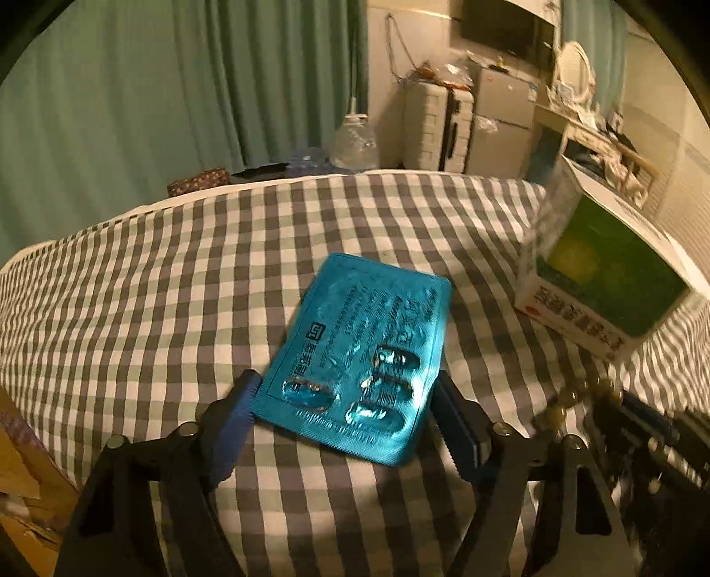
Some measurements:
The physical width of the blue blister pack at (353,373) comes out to six centimetres.
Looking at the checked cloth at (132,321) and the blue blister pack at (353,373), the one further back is the checked cloth.
